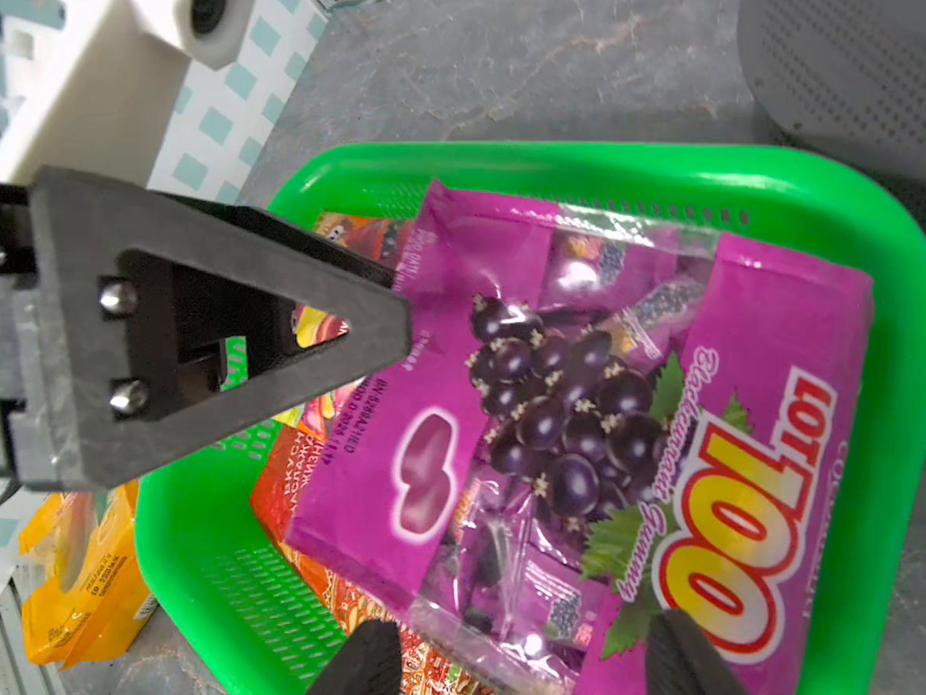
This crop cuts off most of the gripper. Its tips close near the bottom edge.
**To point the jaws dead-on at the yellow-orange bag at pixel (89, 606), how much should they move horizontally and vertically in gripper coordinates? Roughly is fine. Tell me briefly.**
It's 323 millimeters left and 232 millimeters down.

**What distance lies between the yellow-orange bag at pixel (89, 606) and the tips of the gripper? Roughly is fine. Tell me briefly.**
The yellow-orange bag lies roughly 447 millimeters from the fingertips.

